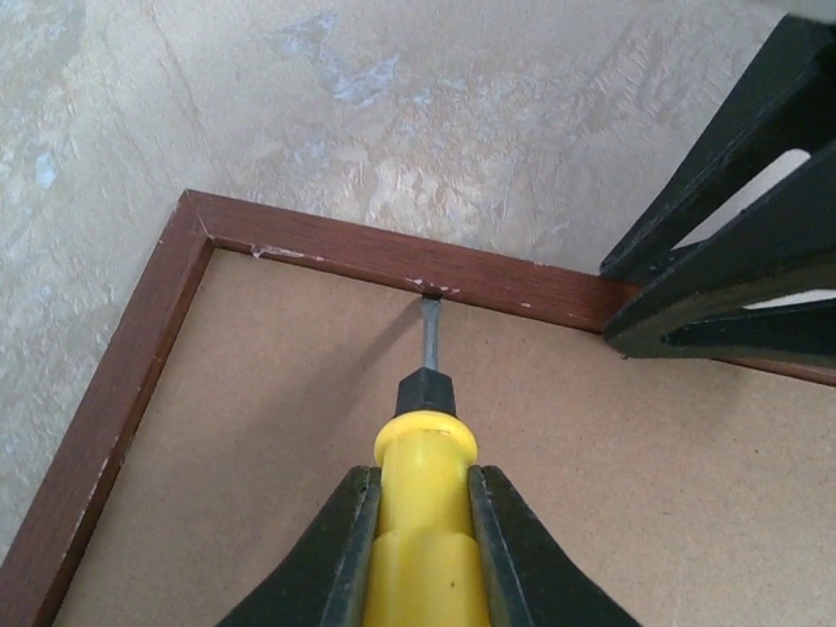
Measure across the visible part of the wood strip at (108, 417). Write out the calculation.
Physical span ≈ 1.7 cm
Opposite edges: (80, 405), (135, 430)
Apparent span = √((135 - 80)² + (430 - 405)²) = 60 px
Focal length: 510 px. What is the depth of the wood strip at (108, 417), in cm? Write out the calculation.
Depth = focal length × physical span / apparent span = 510 × 1.7 / 60 = 14.4 cm
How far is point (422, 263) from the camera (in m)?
0.157
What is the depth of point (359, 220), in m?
0.178
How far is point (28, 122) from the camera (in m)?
0.196
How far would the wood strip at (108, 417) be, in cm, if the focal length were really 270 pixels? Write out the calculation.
Depth = focal length × physical span / apparent span = 270 × 1.7 / 60 = 7.7 cm
